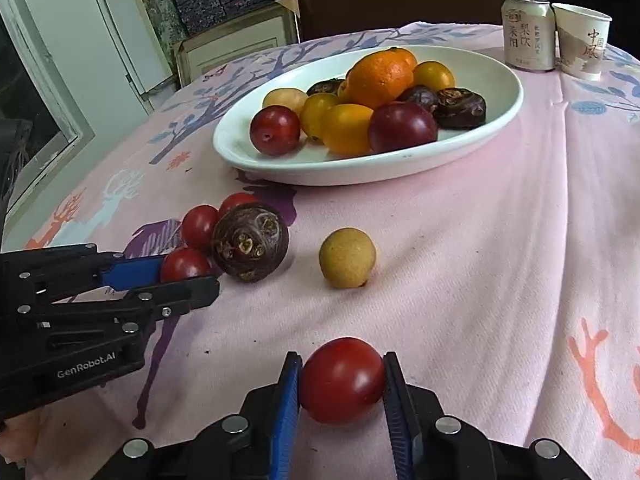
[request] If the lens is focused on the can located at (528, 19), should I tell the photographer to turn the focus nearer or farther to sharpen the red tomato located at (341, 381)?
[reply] nearer
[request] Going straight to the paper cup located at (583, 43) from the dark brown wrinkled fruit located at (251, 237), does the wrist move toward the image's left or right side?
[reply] right
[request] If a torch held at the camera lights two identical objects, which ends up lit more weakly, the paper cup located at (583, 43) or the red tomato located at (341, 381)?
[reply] the paper cup
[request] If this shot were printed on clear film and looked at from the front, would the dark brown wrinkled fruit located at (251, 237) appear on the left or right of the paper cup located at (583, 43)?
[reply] left
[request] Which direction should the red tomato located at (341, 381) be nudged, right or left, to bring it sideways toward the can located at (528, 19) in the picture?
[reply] right
